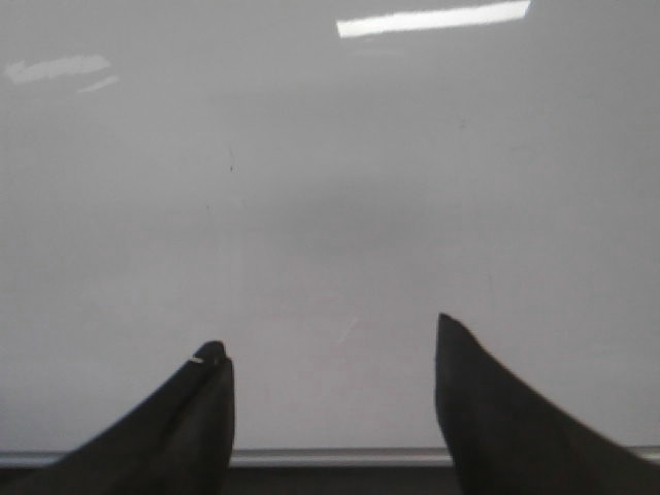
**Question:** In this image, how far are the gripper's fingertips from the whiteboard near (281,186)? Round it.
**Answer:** Around 25 centimeters

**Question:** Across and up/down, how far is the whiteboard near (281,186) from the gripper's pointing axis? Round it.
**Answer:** Left by 4 centimeters, then down by 2 centimeters

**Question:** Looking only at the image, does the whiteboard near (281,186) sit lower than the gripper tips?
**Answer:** No

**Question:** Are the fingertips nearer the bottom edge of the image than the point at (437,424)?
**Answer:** No

